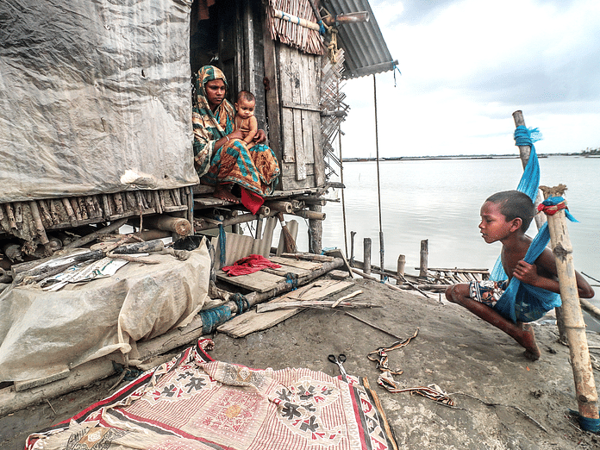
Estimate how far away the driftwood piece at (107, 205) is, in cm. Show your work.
Edge pixels: (105, 194), (108, 220)
True size ≈ 26.9 cm
Size in pixels = √((108 - 105)² + (220 - 194)²) = 26 px
Focal length ≈ 320 px
Distance = focal length × true size / size in pixels = 320 × 26.9 / 26 = 331.1 cm
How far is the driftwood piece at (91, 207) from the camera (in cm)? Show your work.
Edge pixels: (90, 195), (95, 217)
True size ≈ 22.4 cm
Size in pixels = √((95 - 90)² + (217 - 195)²) = 23 px
Distance = focal length × true size / size in pixels = 320 × 22.4 / 23 = 311.7 cm
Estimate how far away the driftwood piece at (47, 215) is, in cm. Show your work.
Edge pixels: (41, 200), (51, 225)
True size ≈ 25.1 cm
Size in pixels = √((51 - 41)² + (225 - 200)²) = 27 px
Distance = focal length × true size / size in pixels = 320 × 25.1 / 27 = 297.5 cm
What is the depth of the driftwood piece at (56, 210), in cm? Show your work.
Edge pixels: (54, 199), (58, 224)
True size ≈ 23.3 cm
Size in pixels = √((58 - 54)² + (224 - 199)²) = 25 px
Distance = focal length × true size / size in pixels = 320 × 23.3 / 25 = 298.2 cm
